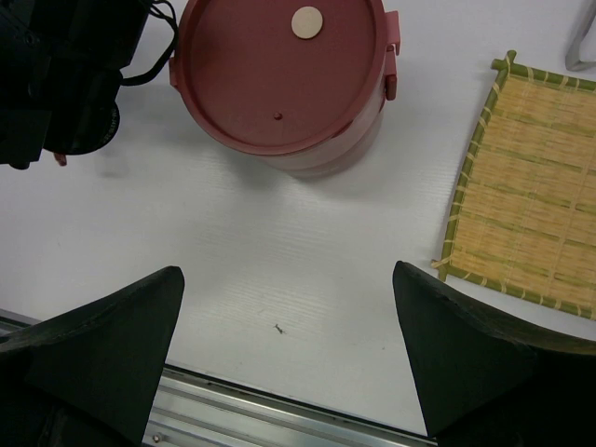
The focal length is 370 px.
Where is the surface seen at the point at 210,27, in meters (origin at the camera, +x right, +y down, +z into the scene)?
(-0.063, -0.142, 0.260)

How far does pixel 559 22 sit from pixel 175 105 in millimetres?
409

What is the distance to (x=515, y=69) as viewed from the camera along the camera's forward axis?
336 mm

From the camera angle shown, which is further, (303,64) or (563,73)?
(563,73)

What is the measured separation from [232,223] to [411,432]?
0.966ft

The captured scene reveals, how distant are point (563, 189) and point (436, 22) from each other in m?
0.207

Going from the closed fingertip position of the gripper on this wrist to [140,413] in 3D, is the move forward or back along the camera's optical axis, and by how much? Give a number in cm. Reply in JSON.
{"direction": "back", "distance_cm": 3.9}

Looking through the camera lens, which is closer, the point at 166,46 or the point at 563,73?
the point at 563,73

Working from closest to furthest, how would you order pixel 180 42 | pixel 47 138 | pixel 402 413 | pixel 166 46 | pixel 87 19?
pixel 87 19
pixel 47 138
pixel 180 42
pixel 402 413
pixel 166 46

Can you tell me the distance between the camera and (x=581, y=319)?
1.125 feet

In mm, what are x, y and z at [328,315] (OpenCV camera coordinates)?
(31, 96, 399)

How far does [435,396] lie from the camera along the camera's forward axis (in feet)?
0.348

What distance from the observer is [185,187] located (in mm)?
437

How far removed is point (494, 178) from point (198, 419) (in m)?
0.422

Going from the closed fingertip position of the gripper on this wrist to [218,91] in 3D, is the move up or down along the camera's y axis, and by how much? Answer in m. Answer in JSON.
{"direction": "up", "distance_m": 0.114}

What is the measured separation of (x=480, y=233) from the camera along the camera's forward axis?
0.356m

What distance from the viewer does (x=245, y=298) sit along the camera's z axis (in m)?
0.420

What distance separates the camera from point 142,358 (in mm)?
112

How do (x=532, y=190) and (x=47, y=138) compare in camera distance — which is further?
(x=532, y=190)

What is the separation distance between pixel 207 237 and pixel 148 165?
0.387 ft

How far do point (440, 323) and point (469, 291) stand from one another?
0.966 feet

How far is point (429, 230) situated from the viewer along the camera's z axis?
1.230 feet

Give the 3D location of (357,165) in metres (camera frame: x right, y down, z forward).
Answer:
(0.061, -0.065, 0.391)

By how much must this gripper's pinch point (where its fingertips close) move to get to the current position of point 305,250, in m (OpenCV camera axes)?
(0.012, 0.007, 0.255)

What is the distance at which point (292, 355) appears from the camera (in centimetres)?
40.8

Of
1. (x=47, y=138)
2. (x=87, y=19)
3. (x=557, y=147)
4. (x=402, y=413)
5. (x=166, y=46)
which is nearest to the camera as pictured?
(x=87, y=19)

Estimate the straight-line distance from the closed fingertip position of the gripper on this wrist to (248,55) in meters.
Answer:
0.176
